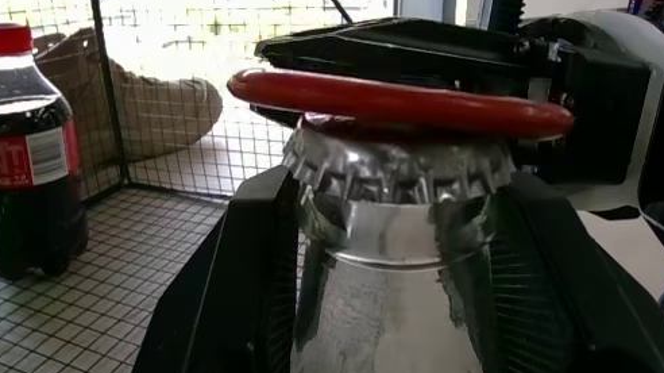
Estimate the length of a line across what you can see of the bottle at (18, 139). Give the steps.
True span ≈ 14.9 cm
Edge pixels: (2, 24), (37, 268)
Apparent span = sqrt((37 - 2)^2 + (268 - 24)^2) = 246 px
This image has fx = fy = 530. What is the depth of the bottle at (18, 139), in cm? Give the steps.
Distance from the camera = focal length * true span / apparent span = 530 * 14.9 / 246 = 32.1 cm
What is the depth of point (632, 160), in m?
0.136
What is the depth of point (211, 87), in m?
0.577
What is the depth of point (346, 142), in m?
0.072
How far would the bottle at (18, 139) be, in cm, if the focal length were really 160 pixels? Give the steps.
Distance from the camera = focal length * true span / apparent span = 160 * 14.9 / 246 = 9.7 cm
